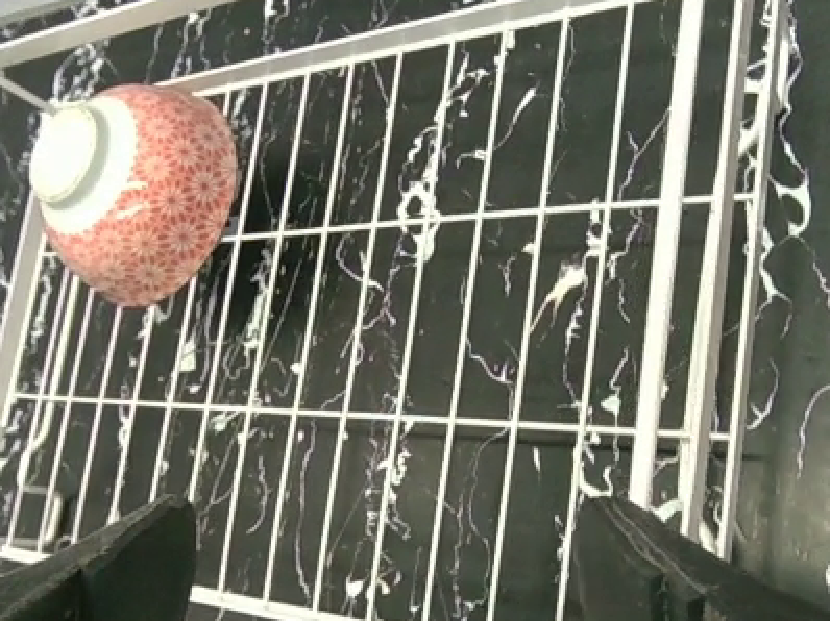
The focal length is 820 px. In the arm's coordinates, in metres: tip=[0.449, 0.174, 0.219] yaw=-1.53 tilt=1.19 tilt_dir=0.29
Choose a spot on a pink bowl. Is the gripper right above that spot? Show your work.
Pink bowl: pixel (134, 161)
Going straight down, the gripper lands at: (667, 564)
Error right in the picture ≈ -0.205 m
Error up in the picture ≈ 0.184 m
Picture right, in the arm's axes = (cos(yaw), sin(yaw)) = (cos(-1.53), sin(-1.53)) = (0.041, -0.999)
Picture up, in the arm's axes = (-sin(yaw), cos(yaw)) = (0.999, 0.041)
Move = error right * picture right + error up * picture up = -0.205 * (0.041, -0.999) + 0.184 * (0.999, 0.041) = (0.175, 0.212) m
Goal = tip + move = (0.449, 0.174) + (0.175, 0.212) = (0.624, 0.386) m
Length of the move = sqrt(0.175^2 + 0.212^2) = 0.275 m
Lined up (within 0.02 m)? 0.275 >= 0.02, so no
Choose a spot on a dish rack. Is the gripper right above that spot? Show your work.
Dish rack: pixel (194, 388)
Going straight down, the gripper lands at: (667, 564)
Error right in the picture ≈ -0.253 m
Error up in the picture ≈ 0.105 m
Picture right, in the arm's axes = (cos(yaw), sin(yaw)) = (cos(-1.53), sin(-1.53)) = (0.041, -0.999)
Picture up, in the arm's axes = (-sin(yaw), cos(yaw)) = (0.999, 0.041)
Move = error right * picture right + error up * picture up = -0.253 * (0.041, -0.999) + 0.105 * (0.999, 0.041) = (0.095, 0.257) m
Goal = tip + move = (0.449, 0.174) + (0.095, 0.257) = (0.544, 0.431) m
Length of the move = sqrt(0.095^2 + 0.257^2) = 0.274 m
Lined up (within 0.02 m)? 0.274 >= 0.02, so no
